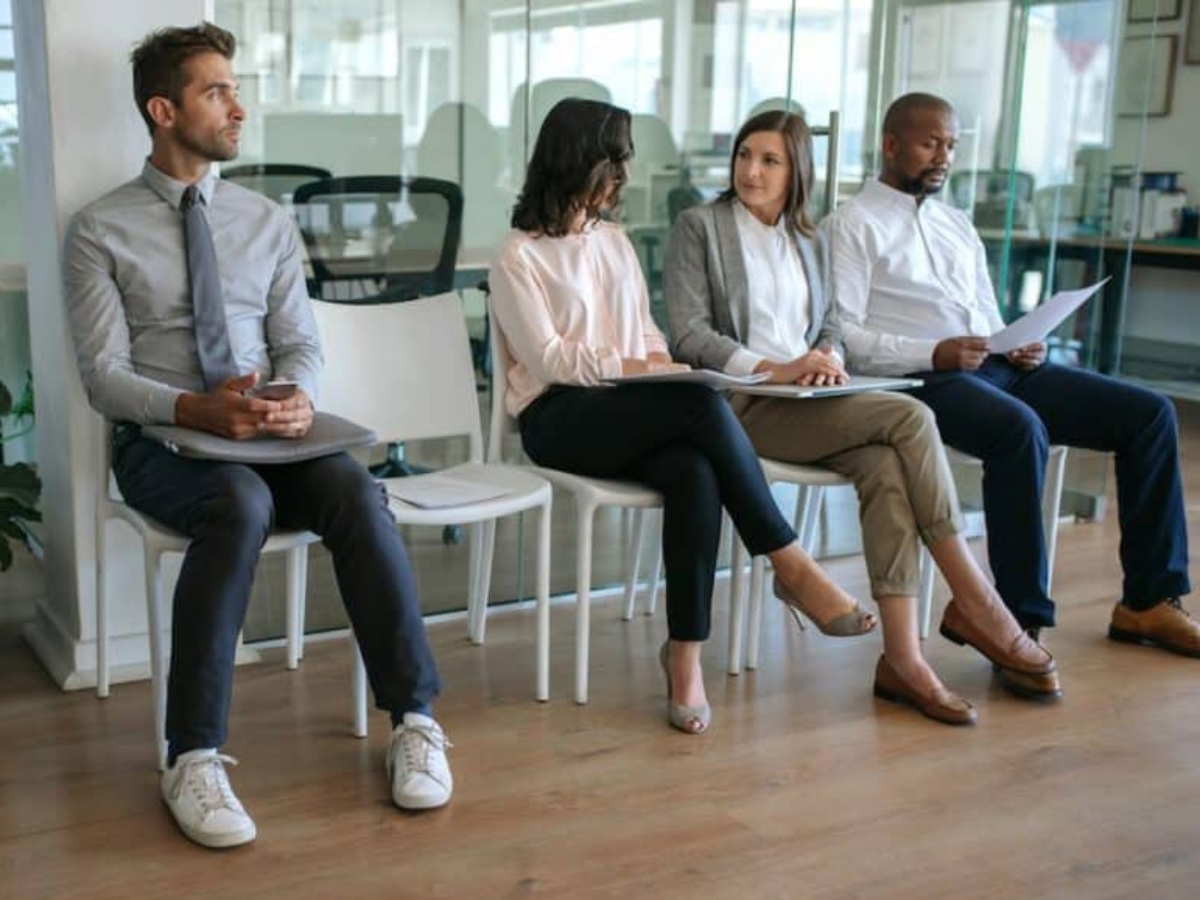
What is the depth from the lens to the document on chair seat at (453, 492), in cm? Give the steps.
Edges: (385, 490), (508, 491)
Physical span across the line of sight ≈ 24.3 cm
Span in pixels = √((508 − 385)² + (491 − 490)²) = 123 px
Focal length ≈ 1520 px
Depth = focal length × physical span / span in pixels = 1520 × 24.3 / 123 = 300.3 cm
